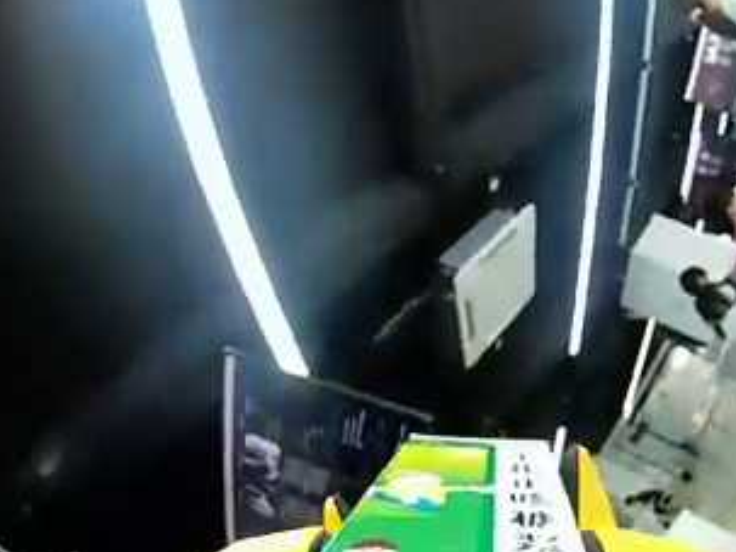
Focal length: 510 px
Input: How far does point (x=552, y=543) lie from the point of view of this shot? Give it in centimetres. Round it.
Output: Roughly 9 cm from the viewpoint.
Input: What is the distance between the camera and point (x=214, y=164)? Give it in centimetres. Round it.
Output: About 183 cm.
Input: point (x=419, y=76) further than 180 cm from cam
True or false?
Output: True
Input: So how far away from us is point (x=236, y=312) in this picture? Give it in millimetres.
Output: Point (x=236, y=312) sits about 2579 mm away.
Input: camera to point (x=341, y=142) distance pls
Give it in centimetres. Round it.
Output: Roughly 266 cm.
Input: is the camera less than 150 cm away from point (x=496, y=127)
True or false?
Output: False
